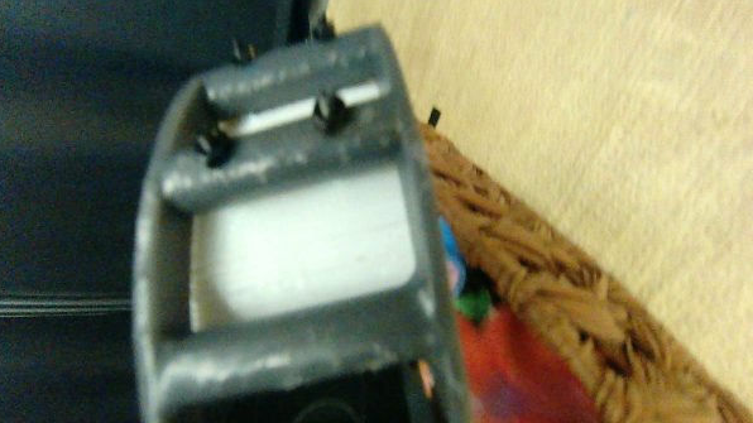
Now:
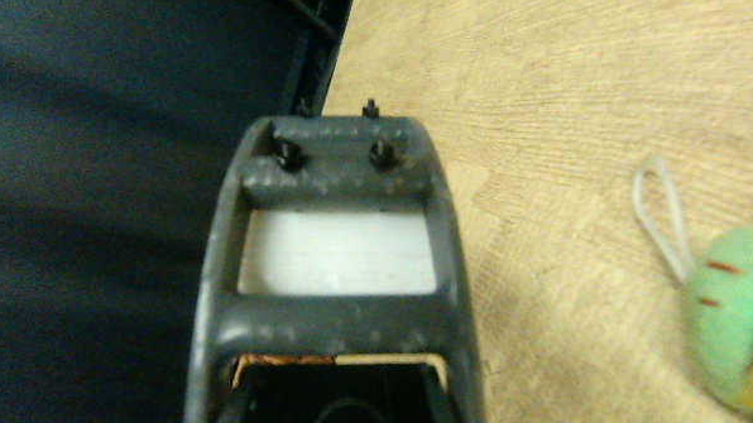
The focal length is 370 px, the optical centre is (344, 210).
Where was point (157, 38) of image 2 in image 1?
out of view
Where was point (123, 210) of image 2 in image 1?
[129, 7]
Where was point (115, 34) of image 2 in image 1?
out of view
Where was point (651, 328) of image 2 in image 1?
out of view
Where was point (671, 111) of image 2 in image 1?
out of view
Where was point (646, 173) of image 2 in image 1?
out of view
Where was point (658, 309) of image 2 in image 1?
out of view
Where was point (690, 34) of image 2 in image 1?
out of view
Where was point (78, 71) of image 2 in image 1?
out of view
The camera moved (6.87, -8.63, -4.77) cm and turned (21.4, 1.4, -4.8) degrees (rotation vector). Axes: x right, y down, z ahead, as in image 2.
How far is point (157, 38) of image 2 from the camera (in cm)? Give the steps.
In image 1: out of view, so can't triangulate
Estimated depth ≈ 49.9 cm
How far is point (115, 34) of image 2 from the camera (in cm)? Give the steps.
In image 1: out of view, so can't triangulate
Estimated depth ≈ 48.1 cm
